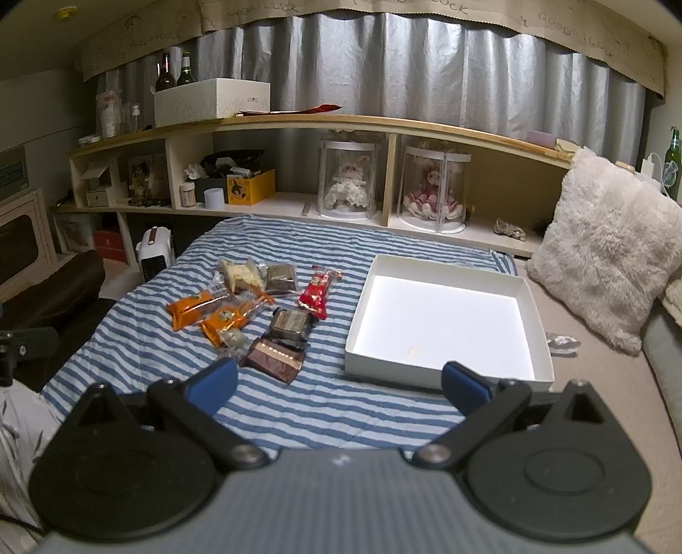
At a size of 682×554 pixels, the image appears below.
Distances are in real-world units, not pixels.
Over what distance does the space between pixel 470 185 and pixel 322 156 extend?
0.492m

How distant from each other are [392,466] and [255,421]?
1.179ft

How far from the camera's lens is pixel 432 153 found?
0.715m

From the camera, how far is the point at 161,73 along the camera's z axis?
74.4cm

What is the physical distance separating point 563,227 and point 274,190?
3.048 feet

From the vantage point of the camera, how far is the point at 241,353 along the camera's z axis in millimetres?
450

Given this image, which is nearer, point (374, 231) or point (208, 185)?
point (374, 231)

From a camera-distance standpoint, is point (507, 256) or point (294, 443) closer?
point (294, 443)

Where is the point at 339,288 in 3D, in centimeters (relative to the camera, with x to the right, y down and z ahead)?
(-0.3, -0.2, 61.8)

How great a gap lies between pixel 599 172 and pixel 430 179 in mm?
456

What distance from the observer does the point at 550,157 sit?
1.995 feet

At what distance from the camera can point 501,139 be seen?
623 mm

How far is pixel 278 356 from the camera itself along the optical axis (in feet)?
1.483

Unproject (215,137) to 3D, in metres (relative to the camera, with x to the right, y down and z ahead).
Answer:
(-0.492, -0.598, 1.072)

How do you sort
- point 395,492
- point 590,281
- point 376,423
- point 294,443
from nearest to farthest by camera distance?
point 395,492 → point 294,443 → point 376,423 → point 590,281

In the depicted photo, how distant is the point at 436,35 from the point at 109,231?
1.492 meters

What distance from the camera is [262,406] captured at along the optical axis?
38.5cm

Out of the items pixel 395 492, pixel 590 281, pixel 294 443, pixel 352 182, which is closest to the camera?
pixel 395 492

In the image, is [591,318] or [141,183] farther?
[141,183]

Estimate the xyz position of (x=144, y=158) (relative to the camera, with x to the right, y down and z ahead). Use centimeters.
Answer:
(-86.5, -57.5, 111.4)

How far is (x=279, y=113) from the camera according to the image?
0.734 meters

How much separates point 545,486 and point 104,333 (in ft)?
2.000

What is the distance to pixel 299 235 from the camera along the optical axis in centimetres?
77.3
